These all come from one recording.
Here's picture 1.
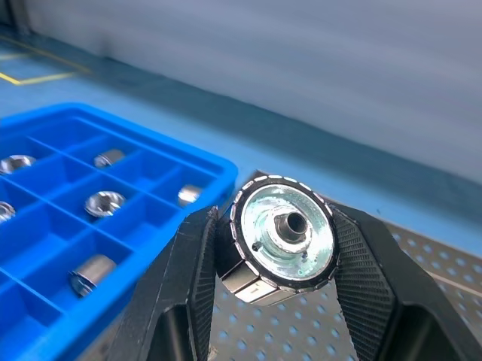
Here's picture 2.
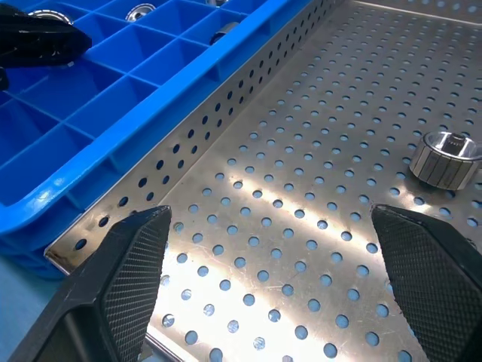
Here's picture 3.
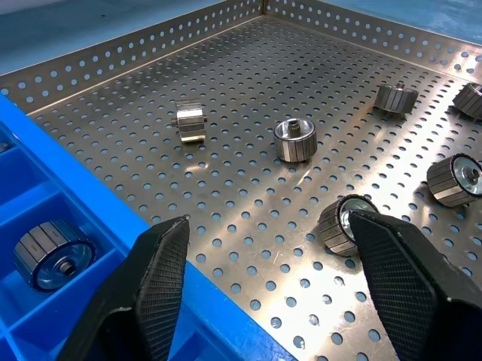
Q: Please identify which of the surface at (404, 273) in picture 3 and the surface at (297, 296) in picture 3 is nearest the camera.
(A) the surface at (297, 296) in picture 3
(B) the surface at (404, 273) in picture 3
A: (B)
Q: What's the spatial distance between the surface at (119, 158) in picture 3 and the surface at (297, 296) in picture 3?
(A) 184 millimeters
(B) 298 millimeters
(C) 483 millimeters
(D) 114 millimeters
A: (A)
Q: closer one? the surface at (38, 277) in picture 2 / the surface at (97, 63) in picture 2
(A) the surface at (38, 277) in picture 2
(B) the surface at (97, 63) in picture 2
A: (A)
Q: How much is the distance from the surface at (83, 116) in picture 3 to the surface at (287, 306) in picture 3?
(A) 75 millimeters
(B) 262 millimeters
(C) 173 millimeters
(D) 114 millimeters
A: (B)
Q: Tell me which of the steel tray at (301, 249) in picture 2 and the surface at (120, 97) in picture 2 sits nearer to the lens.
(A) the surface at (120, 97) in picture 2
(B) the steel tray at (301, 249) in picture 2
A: (B)
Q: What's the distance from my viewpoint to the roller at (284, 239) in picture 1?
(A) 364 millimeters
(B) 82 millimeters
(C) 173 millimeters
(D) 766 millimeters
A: (B)
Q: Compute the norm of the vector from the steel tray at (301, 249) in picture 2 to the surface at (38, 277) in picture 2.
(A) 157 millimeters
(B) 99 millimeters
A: (A)
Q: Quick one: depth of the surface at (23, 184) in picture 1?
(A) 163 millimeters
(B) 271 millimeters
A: (B)
